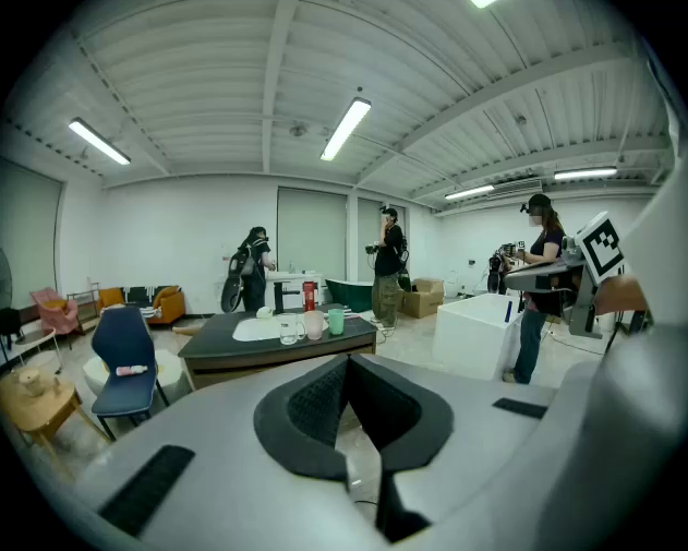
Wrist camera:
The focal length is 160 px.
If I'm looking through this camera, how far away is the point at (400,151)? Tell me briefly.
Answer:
The depth is 2.08 m.
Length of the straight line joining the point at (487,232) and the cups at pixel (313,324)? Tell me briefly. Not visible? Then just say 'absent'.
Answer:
They're about 5.06 m apart.
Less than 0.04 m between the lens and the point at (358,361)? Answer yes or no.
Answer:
No.
